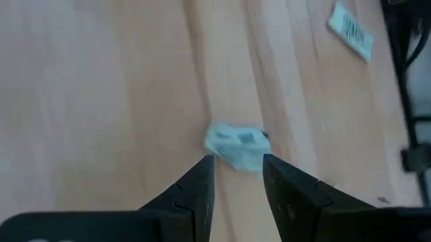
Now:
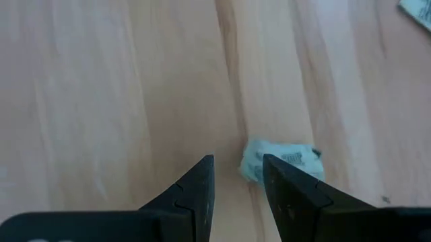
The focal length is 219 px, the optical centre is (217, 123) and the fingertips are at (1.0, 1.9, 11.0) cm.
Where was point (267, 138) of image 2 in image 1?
[226, 122]
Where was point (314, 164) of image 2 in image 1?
[262, 142]
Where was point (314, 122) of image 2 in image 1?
[263, 110]
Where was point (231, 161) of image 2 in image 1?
[197, 139]
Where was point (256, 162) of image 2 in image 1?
[217, 140]
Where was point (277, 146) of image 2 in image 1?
[233, 128]
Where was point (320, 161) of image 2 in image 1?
[268, 140]
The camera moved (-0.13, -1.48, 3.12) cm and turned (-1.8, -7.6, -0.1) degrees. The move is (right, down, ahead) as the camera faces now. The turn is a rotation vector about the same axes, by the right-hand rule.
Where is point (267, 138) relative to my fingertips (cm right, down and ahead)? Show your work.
Same point in image 1: (226, 122)
Lens distortion: small
Corrected for the turn = (226, 122) rotated by (1.8, 7.6, 0.1) degrees = (255, 115)
Parallax in y = 115 - 138 = -23 px
Pixels from centre = 115 - 123 = -8 px
Depth = (focal length × move down - pixels from centre × move ahead) / parallax = (219 × (-1.48) - (-8) × 3.12) / (-23) = (-324.12 - (-24.96)) / (-23) = -299.16 / (-23) = 13.0 cm
Right of the camera = (x - centre x) × depth / focal length = (267 - 217) × 13.0 / 219 = 3.0 cm
Down from the camera = (y - centre y) × depth / focal length = (138 - 123) × 13.0 / 219 = 0.9 cm
Offset = (right, down, depth) - fingertips = (3.0, 0.9, 13.0) - (1.0, 1.9, 11.0) = (2.0, -1.0, 2.0) cm
Would the fingertips close on that exact spot? no
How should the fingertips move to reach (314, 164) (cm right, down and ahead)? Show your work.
Same point in image 1: (262, 142)
Lens distortion: small
Corrected for the turn = (262, 142) rotated by (1.8, 7.6, 0.1) degrees = (293, 136)
Parallax in y = 136 - 164 = -28 px
Pixels from centre = 136 - 123 = 13 px
Depth = (focal length × move down - pixels from centre × move ahead) / parallax = (219 × (-1.48) - 13 × 3.12) / (-28) = (-324.12 - 40.56) / (-28) = -364.68 / (-28) = 13.0 cm
Right of the camera = (x - centre x) × depth / focal length = (314 - 217) × 13.0 / 219 = 5.8 cm
Down from the camera = (y - centre y) × depth / focal length = (164 - 123) × 13.0 / 219 = 2.4 cm
Offset = (right, down, depth) - fingertips = (5.8, 2.4, 13.0) - (1.0, 1.9, 11.0) = (4.8, 0.5, 2.0) cm
Would the fingertips close on that exact spot? no
